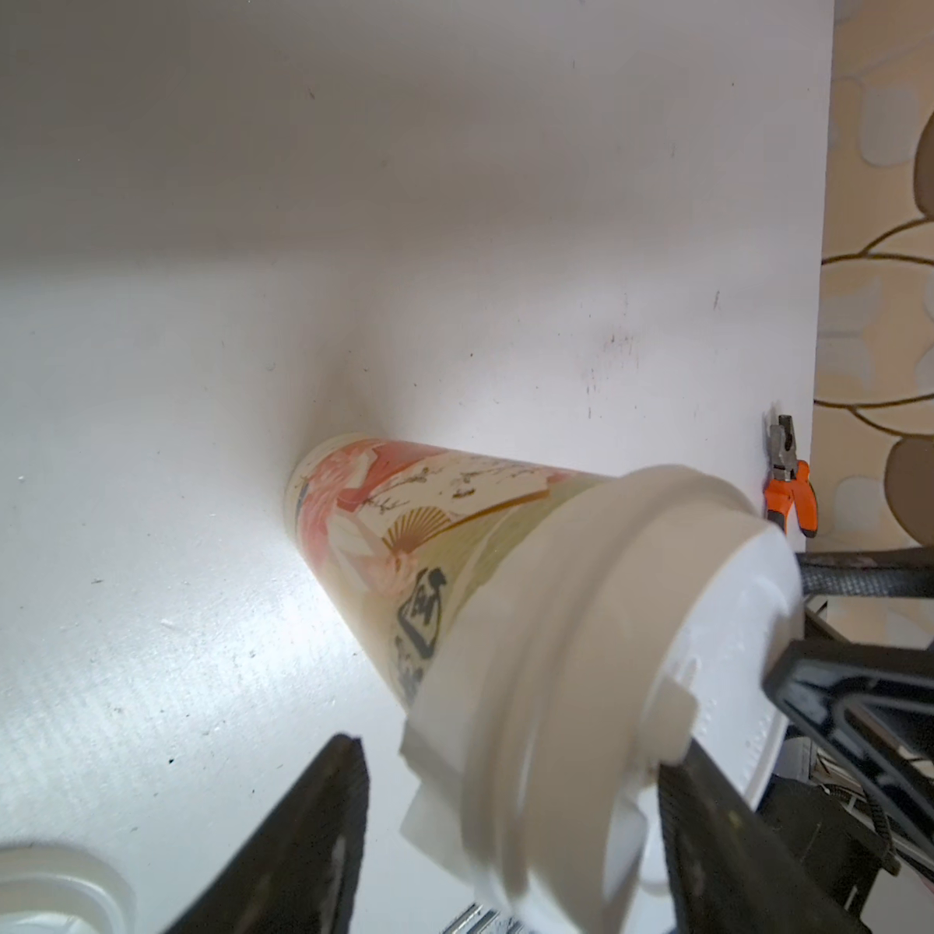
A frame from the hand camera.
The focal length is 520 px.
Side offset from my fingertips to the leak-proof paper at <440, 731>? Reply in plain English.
To line the gripper up with the leak-proof paper at <440, 731>, it needs to move 1.3 cm left.

